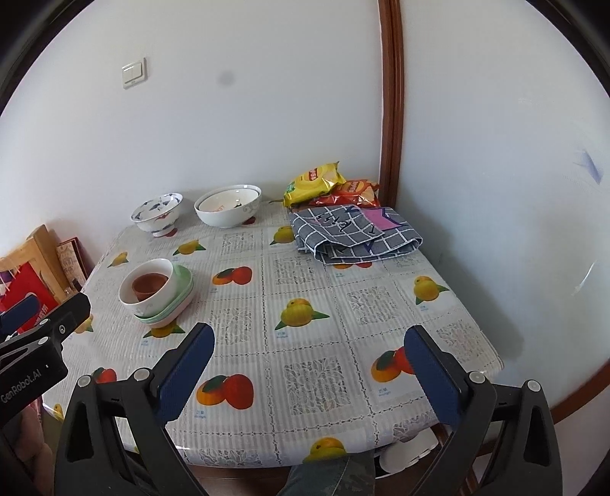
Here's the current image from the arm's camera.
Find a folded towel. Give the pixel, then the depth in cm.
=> (354,232), 51.7 cm
